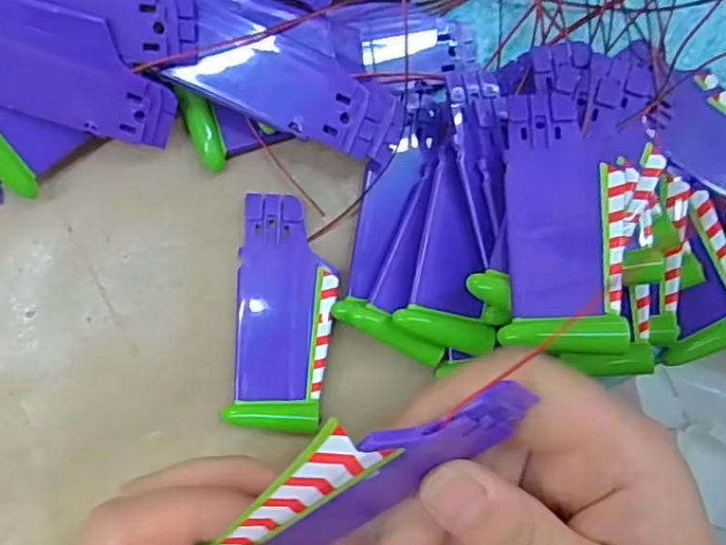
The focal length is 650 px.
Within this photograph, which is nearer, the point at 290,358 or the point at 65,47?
the point at 65,47

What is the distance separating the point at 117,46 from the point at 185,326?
3.95 inches

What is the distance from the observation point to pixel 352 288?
0.815 feet

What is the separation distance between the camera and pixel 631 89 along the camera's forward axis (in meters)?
0.242

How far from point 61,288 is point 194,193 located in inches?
2.48

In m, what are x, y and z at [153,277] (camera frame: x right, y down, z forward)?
(-0.082, 0.002, 0.251)

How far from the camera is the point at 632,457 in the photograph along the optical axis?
155mm

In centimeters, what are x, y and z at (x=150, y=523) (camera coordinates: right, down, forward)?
(-5.0, 5.9, 14.3)

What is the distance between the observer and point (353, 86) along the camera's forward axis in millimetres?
234

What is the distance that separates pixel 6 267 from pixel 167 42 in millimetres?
104

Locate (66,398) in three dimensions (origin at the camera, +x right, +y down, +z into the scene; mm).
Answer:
(-115, 49, 241)

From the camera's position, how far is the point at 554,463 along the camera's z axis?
6.44 inches

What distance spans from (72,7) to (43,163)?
0.176ft

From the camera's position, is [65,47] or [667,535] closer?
[667,535]

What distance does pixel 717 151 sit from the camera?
0.262 meters

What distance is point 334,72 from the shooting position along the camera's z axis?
0.762 ft

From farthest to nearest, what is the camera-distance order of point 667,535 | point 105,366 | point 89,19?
point 105,366, point 89,19, point 667,535

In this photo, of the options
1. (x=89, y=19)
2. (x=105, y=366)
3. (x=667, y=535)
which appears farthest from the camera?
(x=105, y=366)

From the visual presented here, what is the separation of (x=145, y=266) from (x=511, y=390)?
0.527 ft

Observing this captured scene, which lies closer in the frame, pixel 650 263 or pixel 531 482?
pixel 531 482

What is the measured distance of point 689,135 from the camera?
10.28 inches

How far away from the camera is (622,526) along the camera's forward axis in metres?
0.156

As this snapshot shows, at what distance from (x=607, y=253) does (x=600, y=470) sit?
0.261 ft
